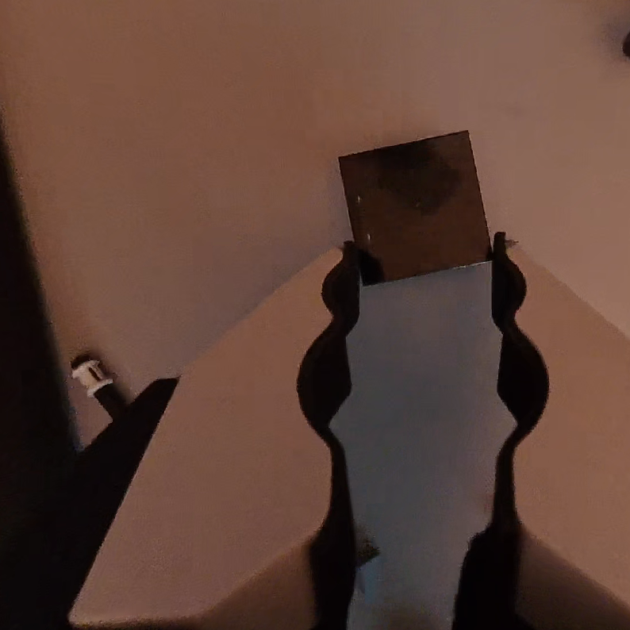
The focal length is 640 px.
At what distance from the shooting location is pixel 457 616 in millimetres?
168

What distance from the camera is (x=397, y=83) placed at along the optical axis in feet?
0.576

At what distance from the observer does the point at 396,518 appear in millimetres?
173

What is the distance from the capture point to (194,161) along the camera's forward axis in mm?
188

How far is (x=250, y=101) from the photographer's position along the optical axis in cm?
18.4

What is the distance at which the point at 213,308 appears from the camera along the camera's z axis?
0.185 meters

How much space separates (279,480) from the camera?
7.9 cm

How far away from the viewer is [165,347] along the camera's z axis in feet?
0.617
